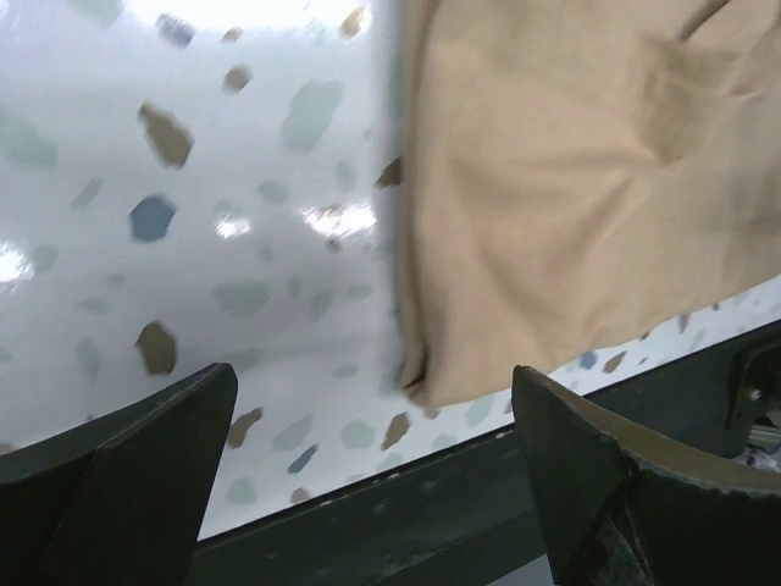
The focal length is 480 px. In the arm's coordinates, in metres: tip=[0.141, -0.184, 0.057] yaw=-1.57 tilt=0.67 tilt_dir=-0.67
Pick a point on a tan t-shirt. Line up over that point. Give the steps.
Tan t-shirt: at (586, 171)
Spot straight below the gripper: (320, 320)
Gap right in the picture ≈ 0.118 m
Gap up in the picture ≈ 0.057 m
Picture right, in the arm's axes = (cos(yaw), sin(yaw)) = (cos(-1.57), sin(-1.57)) = (0.001, -1.000)
Picture up, in the arm's axes = (-sin(yaw), cos(yaw)) = (1.000, 0.001)
Move = gap right × picture right + gap up × picture up = 0.118 × (0.001, -1.000) + 0.057 × (1.000, 0.001) = (0.057, -0.118) m
Target = tip + move = (0.141, -0.184) + (0.057, -0.118) = (0.198, -0.302) m
Distance to move = √(0.057² + (-0.118)²) = 0.131 m
Already lined up (within 0.02 m)? 0.131 ≥ 0.02, so no
